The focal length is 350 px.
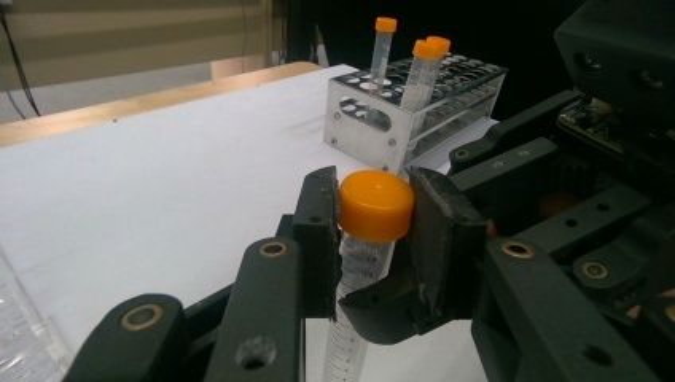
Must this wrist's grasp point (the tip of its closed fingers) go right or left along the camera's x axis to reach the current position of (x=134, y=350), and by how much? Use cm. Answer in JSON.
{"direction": "left", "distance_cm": 3.8}

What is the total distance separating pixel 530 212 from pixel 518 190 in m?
0.017

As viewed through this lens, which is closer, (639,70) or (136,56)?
(639,70)

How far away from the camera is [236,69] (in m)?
1.973

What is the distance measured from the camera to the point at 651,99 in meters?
0.101

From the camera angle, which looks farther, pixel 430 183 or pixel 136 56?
pixel 136 56

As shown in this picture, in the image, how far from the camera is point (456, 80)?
15.39 inches

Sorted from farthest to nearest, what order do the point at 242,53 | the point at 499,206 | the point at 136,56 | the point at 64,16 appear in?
the point at 242,53 > the point at 136,56 > the point at 64,16 > the point at 499,206

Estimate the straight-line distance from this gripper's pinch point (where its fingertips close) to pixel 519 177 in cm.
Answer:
6.2

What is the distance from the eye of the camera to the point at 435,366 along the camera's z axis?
0.645 ft

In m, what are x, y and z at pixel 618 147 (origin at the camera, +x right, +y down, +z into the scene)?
(0.088, -0.014, 0.107)

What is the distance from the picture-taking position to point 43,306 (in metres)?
0.202

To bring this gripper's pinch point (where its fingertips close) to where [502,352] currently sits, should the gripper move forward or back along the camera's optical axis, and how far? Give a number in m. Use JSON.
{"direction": "back", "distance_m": 0.047}

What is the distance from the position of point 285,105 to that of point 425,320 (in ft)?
1.323

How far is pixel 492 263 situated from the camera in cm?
6.7

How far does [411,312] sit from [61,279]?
0.756ft

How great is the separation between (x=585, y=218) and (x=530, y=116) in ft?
0.182

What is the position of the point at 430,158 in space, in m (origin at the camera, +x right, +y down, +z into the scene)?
(0.105, -0.036, 0.388)

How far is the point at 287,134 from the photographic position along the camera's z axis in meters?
0.403

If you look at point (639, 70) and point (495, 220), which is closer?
point (639, 70)

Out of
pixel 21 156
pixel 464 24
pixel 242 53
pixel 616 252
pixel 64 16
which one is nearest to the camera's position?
pixel 616 252

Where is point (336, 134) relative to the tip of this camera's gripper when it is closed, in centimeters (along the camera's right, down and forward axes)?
(-1.0, -6.9, 26.4)

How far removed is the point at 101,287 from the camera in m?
0.217

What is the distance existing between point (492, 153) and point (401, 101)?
0.196 meters

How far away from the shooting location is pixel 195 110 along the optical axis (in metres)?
0.428

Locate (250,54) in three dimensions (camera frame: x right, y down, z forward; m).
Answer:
(-0.429, -0.675, 1.714)

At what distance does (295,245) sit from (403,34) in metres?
1.267
